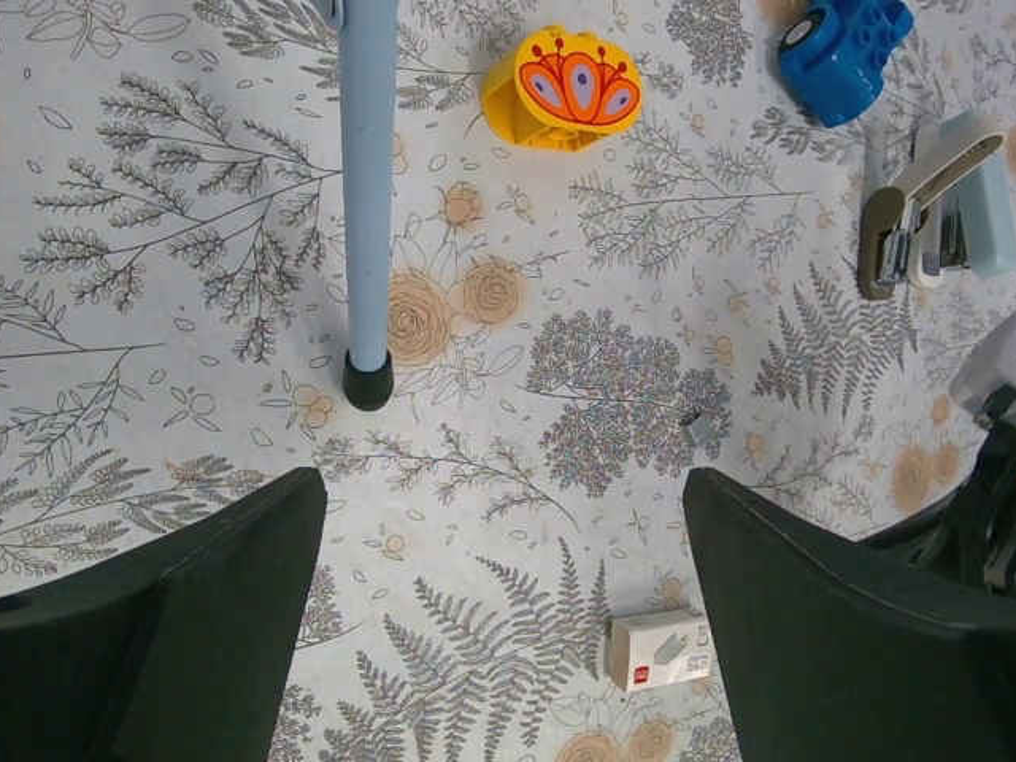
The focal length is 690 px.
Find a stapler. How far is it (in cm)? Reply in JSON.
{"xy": [937, 221], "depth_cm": 41.9}
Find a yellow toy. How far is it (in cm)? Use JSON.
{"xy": [562, 86], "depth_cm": 28.0}
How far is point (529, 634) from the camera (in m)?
0.32
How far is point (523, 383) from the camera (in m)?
0.31
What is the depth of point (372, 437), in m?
0.28
